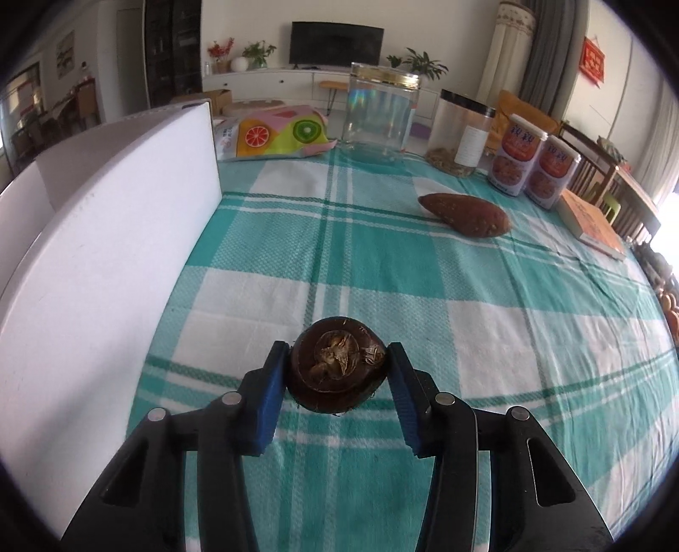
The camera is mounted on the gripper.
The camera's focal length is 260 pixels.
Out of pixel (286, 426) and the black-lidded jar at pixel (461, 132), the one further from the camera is the black-lidded jar at pixel (461, 132).
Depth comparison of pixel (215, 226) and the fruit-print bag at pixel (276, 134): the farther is the fruit-print bag at pixel (276, 134).
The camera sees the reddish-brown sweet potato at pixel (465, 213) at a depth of 8.7 inches.
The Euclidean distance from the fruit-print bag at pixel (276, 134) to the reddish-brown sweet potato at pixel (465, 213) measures 9.1 inches.
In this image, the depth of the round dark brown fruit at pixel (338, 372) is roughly 3.9 inches.
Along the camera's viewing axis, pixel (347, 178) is 10.8 inches out.
